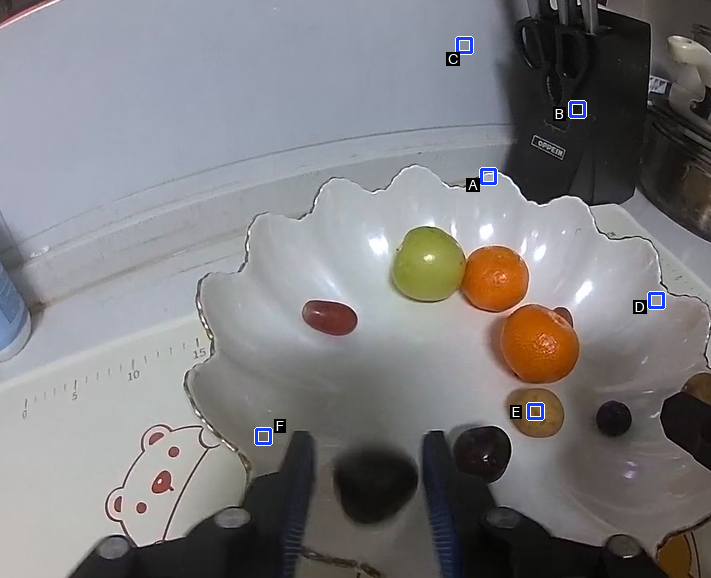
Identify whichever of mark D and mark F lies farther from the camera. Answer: mark D
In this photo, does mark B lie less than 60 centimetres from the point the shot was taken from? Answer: yes
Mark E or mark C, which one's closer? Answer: mark E
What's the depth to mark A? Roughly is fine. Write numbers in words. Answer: twenty-nine centimetres
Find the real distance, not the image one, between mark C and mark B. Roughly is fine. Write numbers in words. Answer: thirteen centimetres
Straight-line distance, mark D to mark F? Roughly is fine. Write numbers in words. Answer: twenty-five centimetres
